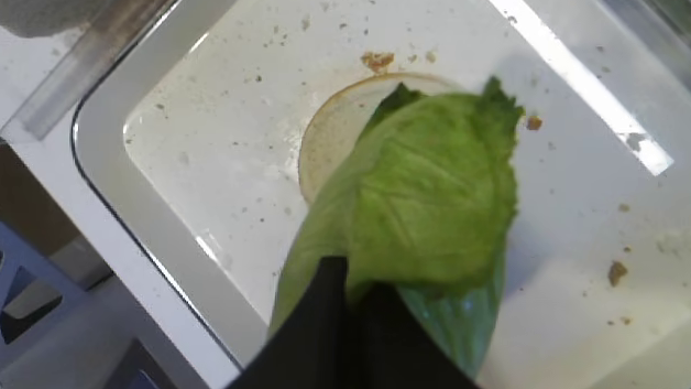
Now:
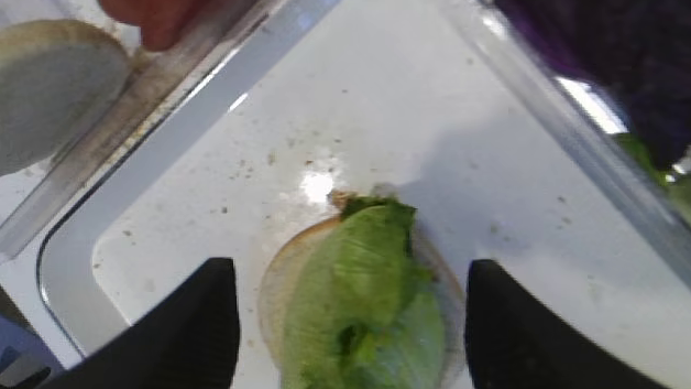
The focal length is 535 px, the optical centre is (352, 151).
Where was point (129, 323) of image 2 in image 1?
[163, 196]
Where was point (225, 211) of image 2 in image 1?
[259, 79]
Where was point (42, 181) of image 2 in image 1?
[65, 57]
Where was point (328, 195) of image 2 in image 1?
[364, 58]
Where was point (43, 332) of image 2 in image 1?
[73, 214]
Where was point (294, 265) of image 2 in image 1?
[333, 121]
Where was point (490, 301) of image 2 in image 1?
on the gripper
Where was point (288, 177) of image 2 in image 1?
[323, 42]
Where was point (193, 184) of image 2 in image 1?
[226, 54]
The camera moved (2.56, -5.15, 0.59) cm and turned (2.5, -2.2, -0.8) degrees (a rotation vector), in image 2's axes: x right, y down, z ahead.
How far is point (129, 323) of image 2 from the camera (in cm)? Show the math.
Match in image 1: (163, 196)
Lens distortion: small
Without the rotation = (163, 196) rotated by (-2.5, 2.2, 0.8) degrees = (184, 216)
Disparity in y = 216 - 323 = -107 px
Pixels from centre = 216 - 151 = 65 px
Depth = (focal length × move down - pixels from centre × move ahead) / disparity = (535 × (-5.15) - 65 × 0.59) / (-107) = (-2755.25 - 38.35) / (-107) = -2793.6 / (-107) = 26.1 cm
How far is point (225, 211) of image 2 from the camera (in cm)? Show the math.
Match in image 1: (259, 79)
Lens distortion: small
Without the rotation = (259, 79) rotated by (-2.5, 2.2, 0.8) degrees = (281, 102)
Disparity in y = 102 - 211 = -109 px
Pixels from centre = 102 - 151 = -49 px
Depth = (focal length × move down - pixels from centre × move ahead) / disparity = (535 × (-5.15) - (-49) × 0.59) / (-109) = (-2755.25 - (-28.91)) / (-109) = -2726.34 / (-109) = 25.0 cm
